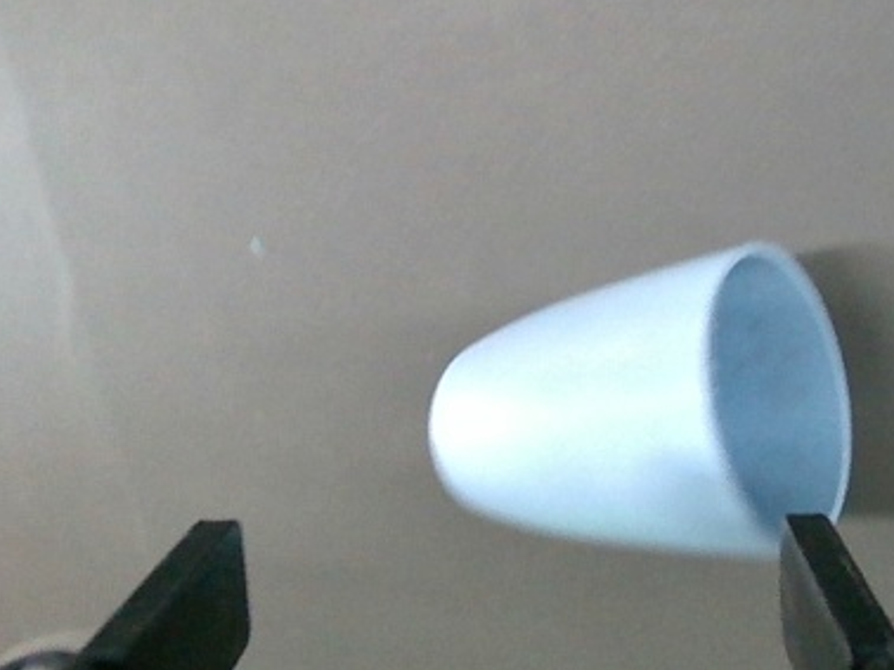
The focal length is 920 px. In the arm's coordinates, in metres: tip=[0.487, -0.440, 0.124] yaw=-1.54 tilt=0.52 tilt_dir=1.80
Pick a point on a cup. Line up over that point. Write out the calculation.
Cup: at (639, 406)
Where the gripper would land: (649, 459)
Error right in the picture ~ -0.003 m
Error up in the picture ~ 0.011 m
Picture right, in the arm's axes = (cos(yaw), sin(yaw)) = (cos(-1.54), sin(-1.54)) = (0.031, -1.000)
Picture up, in the arm's axes = (-sin(yaw), cos(yaw)) = (1.000, 0.031)
Move = error right * picture right + error up * picture up = -0.003 * (0.031, -1.000) + 0.011 * (1.000, 0.031) = (0.011, 0.003) m
Target = tip + move = (0.487, -0.440) + (0.011, 0.003) = (0.498, -0.437) m
Length of the move = sqrt(0.011**2 + 0.003**2) = 0.011 m
Lined up to begin with (within 0.02 m)? 0.011 < 0.02, so yes
